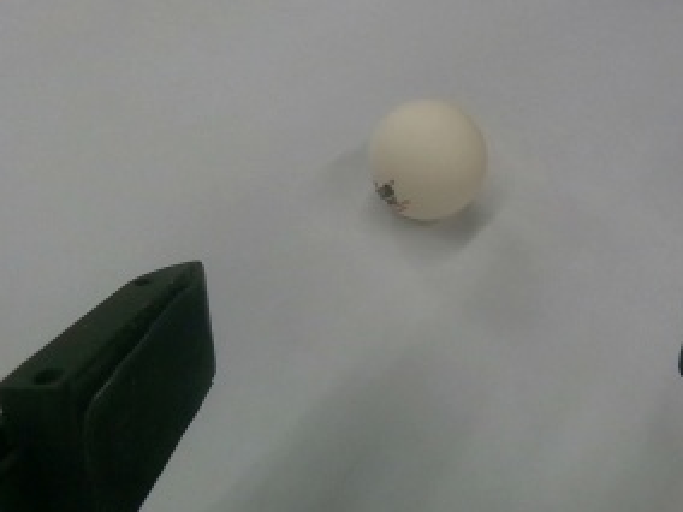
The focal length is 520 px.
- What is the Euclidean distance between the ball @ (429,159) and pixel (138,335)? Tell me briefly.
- 10.9 cm or so.
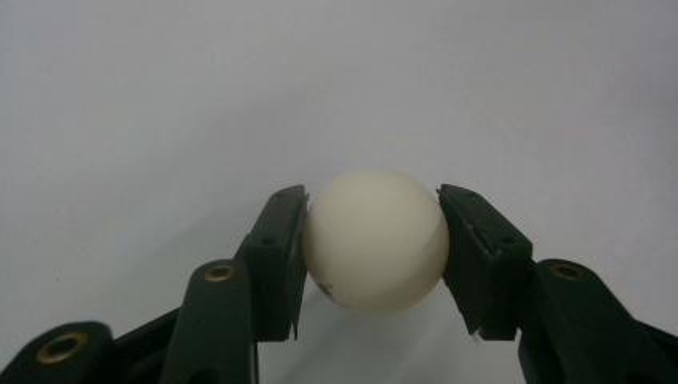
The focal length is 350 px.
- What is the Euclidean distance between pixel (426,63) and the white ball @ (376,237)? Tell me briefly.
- 17.7 cm or so.
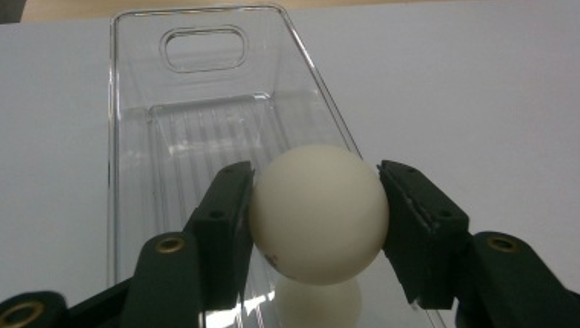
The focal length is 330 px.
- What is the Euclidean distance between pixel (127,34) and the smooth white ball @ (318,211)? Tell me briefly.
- 17.9 cm or so.
